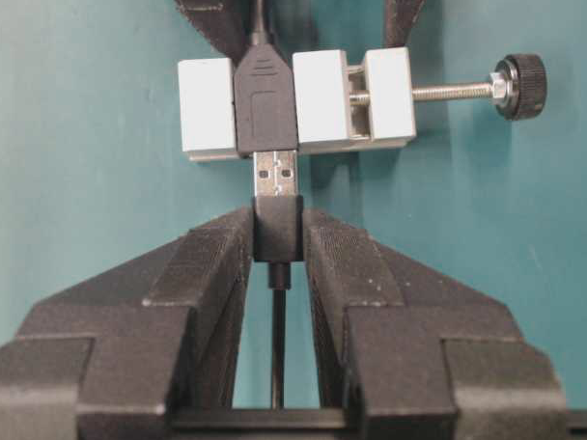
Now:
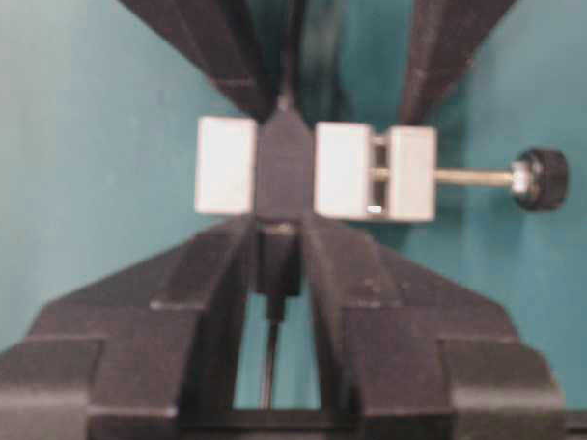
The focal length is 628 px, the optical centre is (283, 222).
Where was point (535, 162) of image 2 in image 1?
[511, 67]
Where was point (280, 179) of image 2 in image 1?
[259, 102]
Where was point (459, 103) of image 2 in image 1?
[434, 23]
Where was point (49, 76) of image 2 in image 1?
[29, 30]
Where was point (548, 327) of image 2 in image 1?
[541, 238]
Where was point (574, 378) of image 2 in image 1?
[572, 287]
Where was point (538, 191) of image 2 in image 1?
[516, 96]
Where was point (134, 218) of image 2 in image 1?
[123, 161]
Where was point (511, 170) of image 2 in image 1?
[490, 81]
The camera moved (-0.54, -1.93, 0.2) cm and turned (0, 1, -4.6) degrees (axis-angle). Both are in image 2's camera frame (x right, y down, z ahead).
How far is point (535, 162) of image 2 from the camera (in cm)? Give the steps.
Match in image 1: (511, 67)
Lens distortion: small
Without the rotation = (511, 67) rotated by (0, -1, 4.6) degrees = (510, 86)
Shift in y = 86 - 162 = -76 px
Pixels from centre = 86 - 222 = -136 px
Depth = (focal length · move down - pixels from centre · move ahead) / shift = (628 · (-1.93) - (-136) · 0.2) / (-76) = (-1212.04 - (-27.2)) / (-76) = -1184.84 / (-76) = 15.6 cm
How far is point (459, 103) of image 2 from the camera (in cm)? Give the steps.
Match in image 1: (434, 23)
Lens distortion: small
Without the rotation = (434, 23) rotated by (0, -1, 4.6) degrees = (438, 36)
Shift in y = 36 - 103 = -67 px
Pixels from centre = 36 - 222 = -186 px
Depth = (focal length · move down - pixels from centre · move ahead) / shift = (628 · (-1.93) - (-186) · 0.2) / (-67) = (-1212.04 - (-37.2)) / (-67) = -1174.84 / (-67) = 17.5 cm
